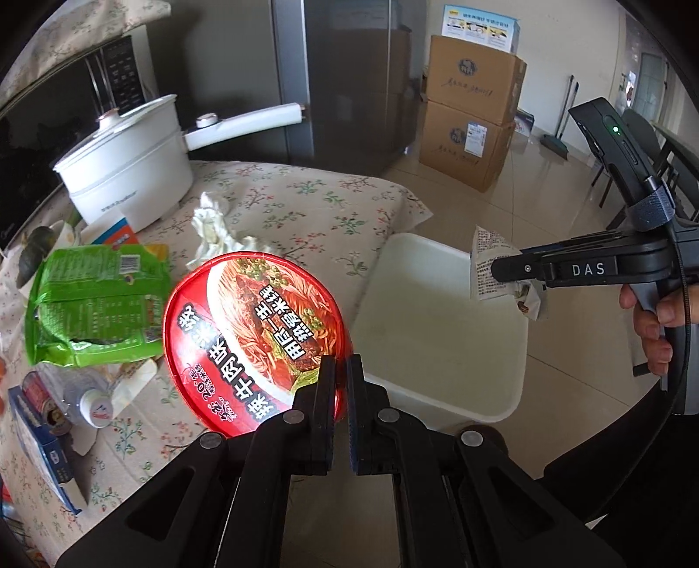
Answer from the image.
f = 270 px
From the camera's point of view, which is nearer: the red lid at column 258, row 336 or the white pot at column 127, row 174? The red lid
